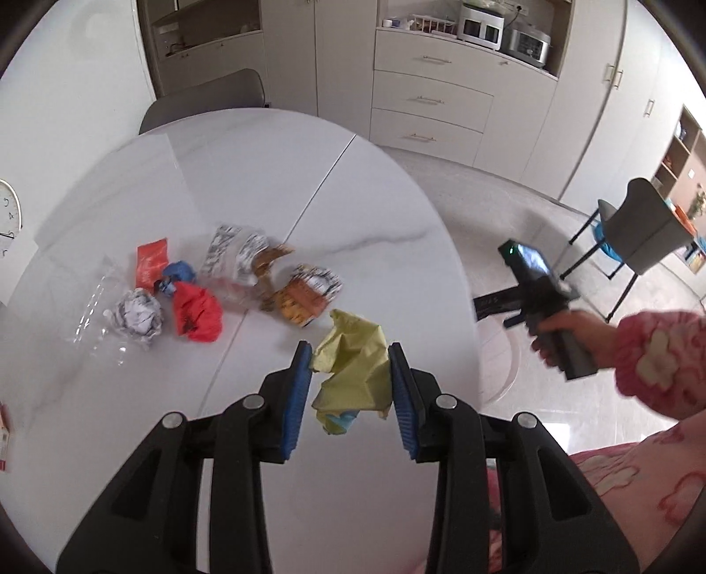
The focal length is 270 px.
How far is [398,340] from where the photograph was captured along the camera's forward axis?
0.250 metres

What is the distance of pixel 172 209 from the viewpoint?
1.168ft

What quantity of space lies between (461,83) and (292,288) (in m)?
1.797

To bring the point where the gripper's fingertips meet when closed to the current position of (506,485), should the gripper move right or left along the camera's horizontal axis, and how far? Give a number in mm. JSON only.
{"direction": "right", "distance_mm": 45}

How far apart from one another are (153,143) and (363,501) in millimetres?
880

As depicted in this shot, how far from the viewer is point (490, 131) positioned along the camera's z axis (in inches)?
56.71

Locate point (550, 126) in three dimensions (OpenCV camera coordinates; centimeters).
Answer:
(136.5, -109.0, 119.3)

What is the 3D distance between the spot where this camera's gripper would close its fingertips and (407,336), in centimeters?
13.5

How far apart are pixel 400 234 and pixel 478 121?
171.6 cm

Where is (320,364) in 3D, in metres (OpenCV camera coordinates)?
(-0.012, 0.032, 0.111)

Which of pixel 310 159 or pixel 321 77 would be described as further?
pixel 321 77

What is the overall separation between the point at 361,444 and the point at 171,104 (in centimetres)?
107.6

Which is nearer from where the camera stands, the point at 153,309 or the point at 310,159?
the point at 153,309

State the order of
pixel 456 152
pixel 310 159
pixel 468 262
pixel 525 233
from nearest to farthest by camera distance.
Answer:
pixel 310 159 < pixel 468 262 < pixel 525 233 < pixel 456 152

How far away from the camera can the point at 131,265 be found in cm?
29.5

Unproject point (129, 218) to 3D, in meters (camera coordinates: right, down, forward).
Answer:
(-0.387, -0.122, 0.352)

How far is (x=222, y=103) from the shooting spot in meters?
0.652

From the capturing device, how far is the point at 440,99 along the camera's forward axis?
1.388 m

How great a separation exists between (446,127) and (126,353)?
6.560ft

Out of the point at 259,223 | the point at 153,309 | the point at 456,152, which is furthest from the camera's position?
the point at 456,152

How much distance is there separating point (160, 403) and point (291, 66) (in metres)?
2.084

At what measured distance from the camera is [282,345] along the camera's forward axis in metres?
0.245

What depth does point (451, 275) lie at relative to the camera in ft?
0.963

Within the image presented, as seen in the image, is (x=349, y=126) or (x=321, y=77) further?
(x=349, y=126)

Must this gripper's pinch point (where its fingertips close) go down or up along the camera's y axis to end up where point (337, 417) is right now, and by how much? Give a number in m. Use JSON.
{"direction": "down", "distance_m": 0.022}

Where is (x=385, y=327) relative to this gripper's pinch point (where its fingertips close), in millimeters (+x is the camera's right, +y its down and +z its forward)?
(36, 3, 127)

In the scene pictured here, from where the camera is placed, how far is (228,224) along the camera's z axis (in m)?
0.333
